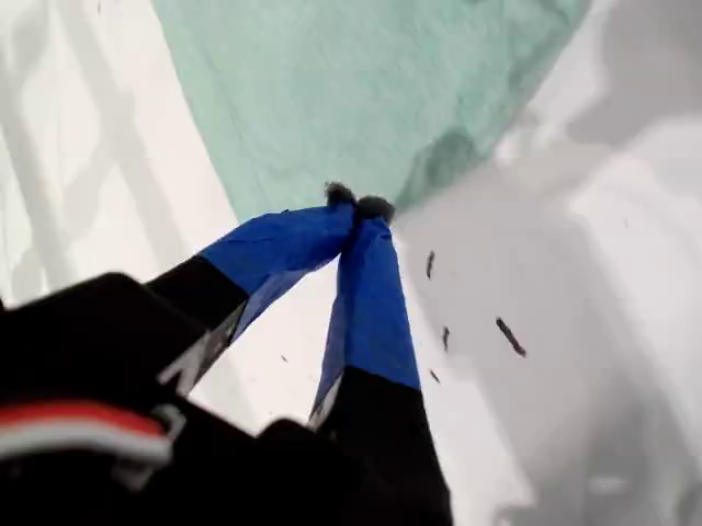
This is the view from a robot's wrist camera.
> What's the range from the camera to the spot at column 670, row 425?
roughly 6.8 in
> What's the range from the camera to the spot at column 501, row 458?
roughly 8.7 in
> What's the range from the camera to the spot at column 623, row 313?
roughly 7.0 in
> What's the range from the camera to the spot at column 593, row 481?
roughly 7.7 in
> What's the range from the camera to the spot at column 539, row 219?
roughly 7.5 in
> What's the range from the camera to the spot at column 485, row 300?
roughly 8.3 in
